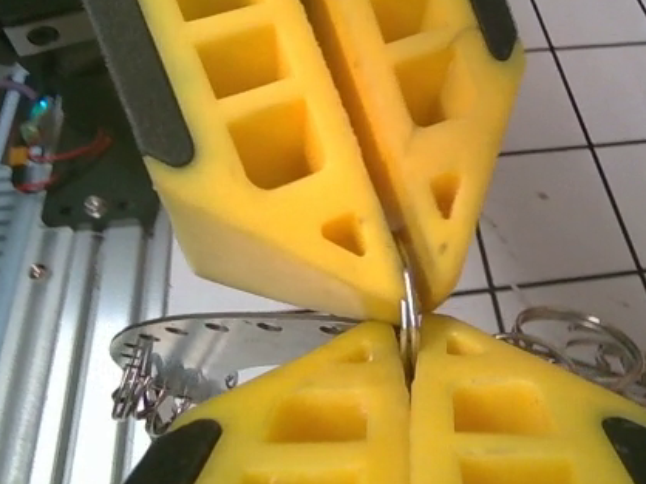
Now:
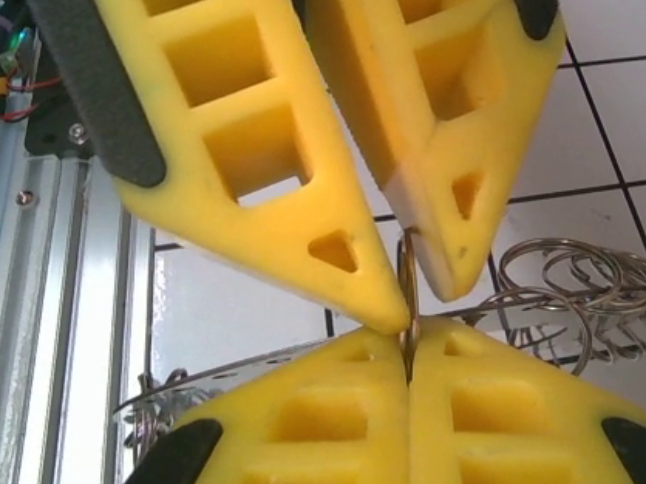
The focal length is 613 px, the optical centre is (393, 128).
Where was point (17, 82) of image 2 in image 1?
[37, 152]
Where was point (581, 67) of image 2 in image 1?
[596, 148]
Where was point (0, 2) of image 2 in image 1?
[24, 72]
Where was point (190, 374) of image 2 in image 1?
hidden
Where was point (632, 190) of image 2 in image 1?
out of view
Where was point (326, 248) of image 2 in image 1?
moved
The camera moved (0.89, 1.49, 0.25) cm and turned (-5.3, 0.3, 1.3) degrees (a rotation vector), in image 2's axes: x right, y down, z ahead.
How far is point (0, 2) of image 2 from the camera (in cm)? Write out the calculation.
Match in image 1: (24, 72)
Lens distortion: small
Corrected for the turn = (24, 72) rotated by (5.3, -0.3, -1.3) degrees = (13, 23)
Disparity in y = 23 - 2 = 21 px
Pixels from centre = 23 - 128 = -105 px
Depth = (focal length * move down - pixels from centre * move ahead) / disparity = (613 * 1.49 - (-105) * 0.25) / 21 = (913.37 - (-26.25)) / 21 = 939.62 / 21 = 44.7 cm
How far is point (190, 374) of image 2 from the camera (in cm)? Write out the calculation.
Match in image 1: hidden, so can't triangulate
Estimated depth ~ 32.8 cm
